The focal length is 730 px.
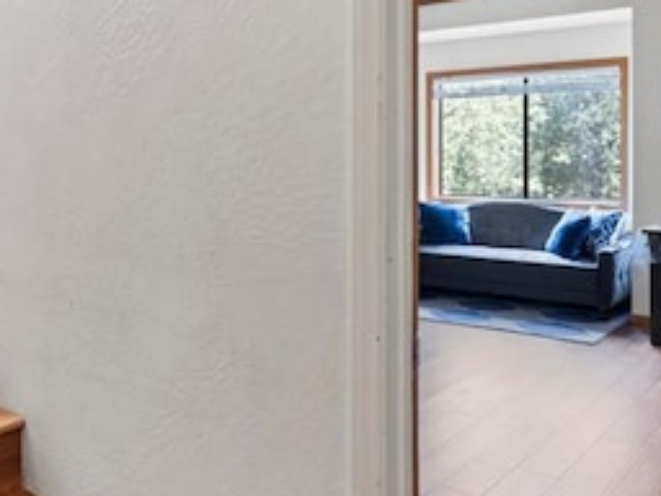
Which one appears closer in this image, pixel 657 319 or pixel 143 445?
pixel 143 445

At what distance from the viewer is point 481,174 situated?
24.5ft

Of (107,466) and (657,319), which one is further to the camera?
(657,319)

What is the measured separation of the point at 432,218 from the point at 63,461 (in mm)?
5283

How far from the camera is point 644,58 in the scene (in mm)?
5231

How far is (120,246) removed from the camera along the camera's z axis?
1.67 meters

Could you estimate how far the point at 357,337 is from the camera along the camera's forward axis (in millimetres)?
1299

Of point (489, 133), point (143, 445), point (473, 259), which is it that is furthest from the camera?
point (489, 133)

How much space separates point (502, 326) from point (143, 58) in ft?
13.9

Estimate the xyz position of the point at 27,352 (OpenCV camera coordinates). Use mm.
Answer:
(-791, 265, 1898)

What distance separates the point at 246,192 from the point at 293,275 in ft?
0.62

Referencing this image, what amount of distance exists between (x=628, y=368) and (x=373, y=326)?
3.54 metres

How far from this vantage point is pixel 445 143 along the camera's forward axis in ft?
25.1

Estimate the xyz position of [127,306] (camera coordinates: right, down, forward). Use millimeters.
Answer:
(-465, 126, 1668)

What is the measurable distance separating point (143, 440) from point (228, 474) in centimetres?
26

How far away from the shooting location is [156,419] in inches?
65.2

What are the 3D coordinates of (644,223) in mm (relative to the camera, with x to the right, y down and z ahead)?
(2177, -203, 5344)

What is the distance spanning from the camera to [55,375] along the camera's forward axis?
1.84 meters

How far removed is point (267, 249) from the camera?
55.7 inches

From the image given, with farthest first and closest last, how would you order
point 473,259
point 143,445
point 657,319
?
point 473,259
point 657,319
point 143,445

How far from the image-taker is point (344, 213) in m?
1.29

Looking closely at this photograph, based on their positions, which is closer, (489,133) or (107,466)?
(107,466)

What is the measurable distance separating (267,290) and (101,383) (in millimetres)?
576
